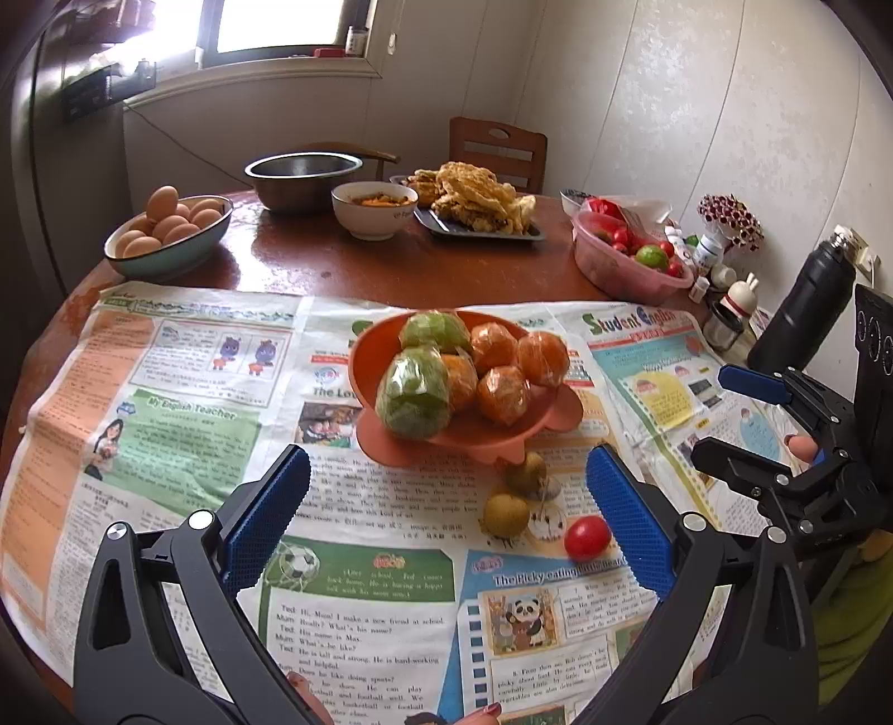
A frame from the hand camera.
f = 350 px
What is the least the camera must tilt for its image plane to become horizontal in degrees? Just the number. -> 46
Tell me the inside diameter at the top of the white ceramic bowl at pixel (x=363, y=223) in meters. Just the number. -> 0.108
